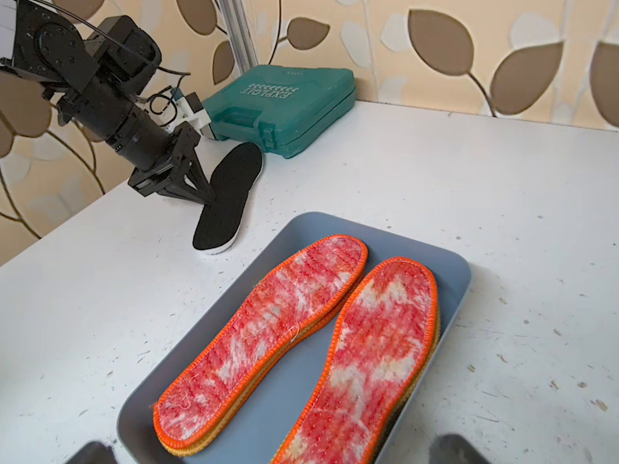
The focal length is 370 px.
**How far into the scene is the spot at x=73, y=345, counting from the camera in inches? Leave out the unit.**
16

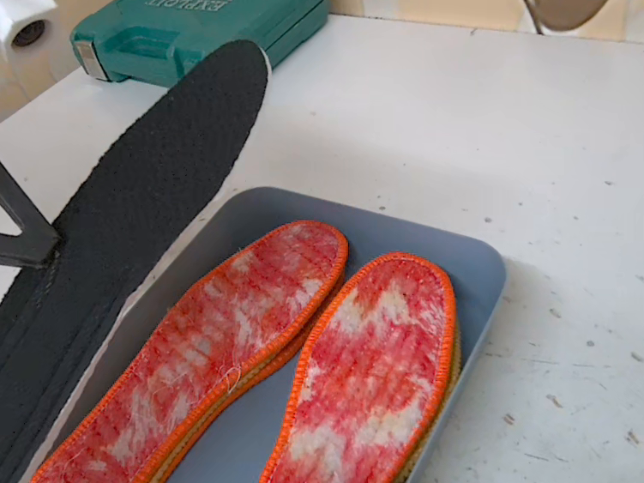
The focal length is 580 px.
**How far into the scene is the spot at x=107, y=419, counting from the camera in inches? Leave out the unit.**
12

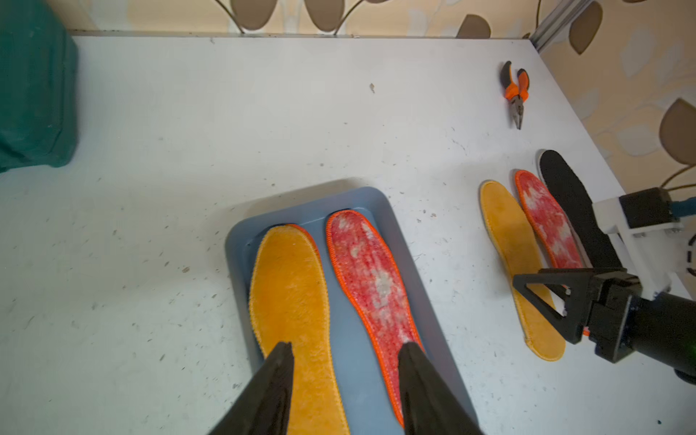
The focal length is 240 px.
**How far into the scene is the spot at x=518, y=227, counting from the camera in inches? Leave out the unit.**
14

